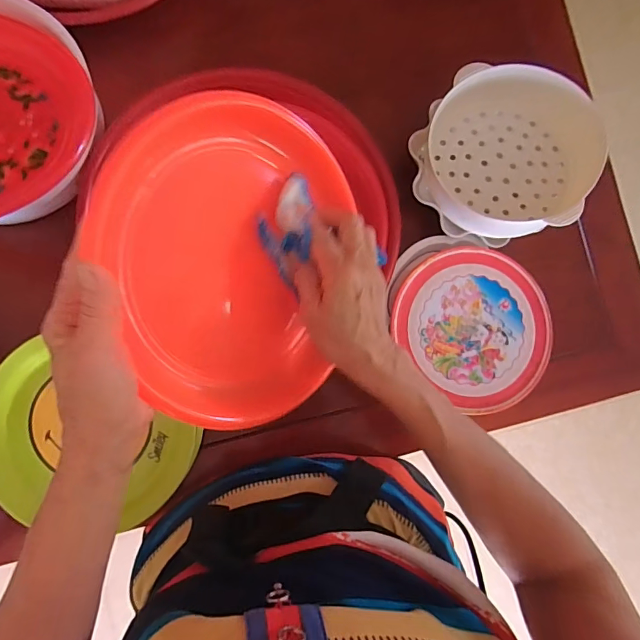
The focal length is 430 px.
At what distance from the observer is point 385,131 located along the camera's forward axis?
49.7 centimetres

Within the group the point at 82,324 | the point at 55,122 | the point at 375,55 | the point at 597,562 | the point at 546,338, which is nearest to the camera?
the point at 82,324

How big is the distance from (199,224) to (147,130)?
0.231 ft

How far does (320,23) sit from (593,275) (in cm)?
45.2

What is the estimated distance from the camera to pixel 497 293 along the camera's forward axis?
0.470 metres

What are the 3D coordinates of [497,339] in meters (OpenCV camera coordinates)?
(0.190, 0.021, 0.464)

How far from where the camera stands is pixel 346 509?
1.127ft

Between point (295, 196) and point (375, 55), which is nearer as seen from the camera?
point (295, 196)

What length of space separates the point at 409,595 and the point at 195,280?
0.853 feet

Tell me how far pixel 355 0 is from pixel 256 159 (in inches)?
14.50

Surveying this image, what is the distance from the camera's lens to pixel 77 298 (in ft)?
0.767

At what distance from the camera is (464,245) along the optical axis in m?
0.472

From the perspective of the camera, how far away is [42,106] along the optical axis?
1.349ft

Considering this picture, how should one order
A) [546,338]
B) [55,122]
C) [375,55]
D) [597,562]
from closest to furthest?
[597,562] → [55,122] → [546,338] → [375,55]

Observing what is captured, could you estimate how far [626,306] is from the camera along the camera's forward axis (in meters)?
0.513

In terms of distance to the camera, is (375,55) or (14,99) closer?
(14,99)

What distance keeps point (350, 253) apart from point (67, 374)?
203 millimetres

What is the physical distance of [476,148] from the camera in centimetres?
48.4

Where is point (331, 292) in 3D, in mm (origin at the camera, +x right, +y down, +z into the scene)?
(8, -20, 323)

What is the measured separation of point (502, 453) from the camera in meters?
0.337

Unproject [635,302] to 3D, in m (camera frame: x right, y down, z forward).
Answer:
(0.375, -0.020, 0.515)

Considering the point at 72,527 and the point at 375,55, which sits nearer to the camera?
the point at 72,527

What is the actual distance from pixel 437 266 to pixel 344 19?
1.111ft
